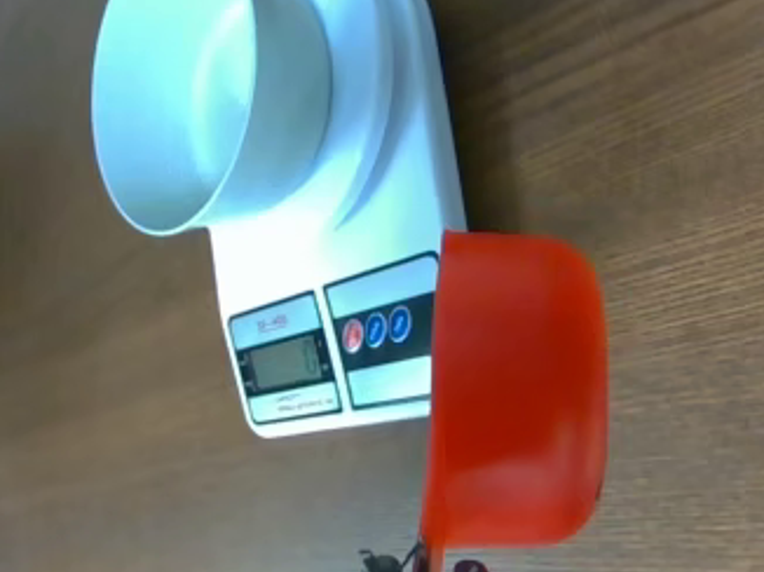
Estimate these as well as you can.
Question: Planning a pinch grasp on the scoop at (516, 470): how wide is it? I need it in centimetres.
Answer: The real-world width of the scoop at (516, 470) is close to 2.3cm.

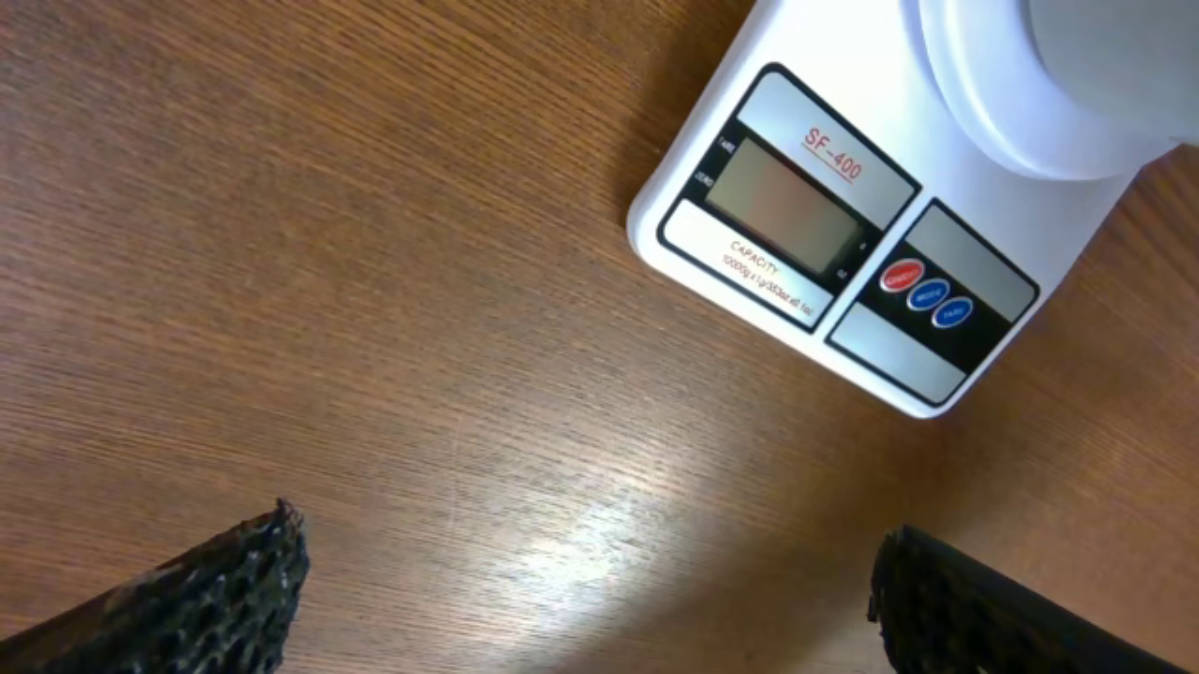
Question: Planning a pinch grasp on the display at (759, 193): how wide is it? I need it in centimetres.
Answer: The real-world width of the display at (759, 193) is close to 2.0cm.

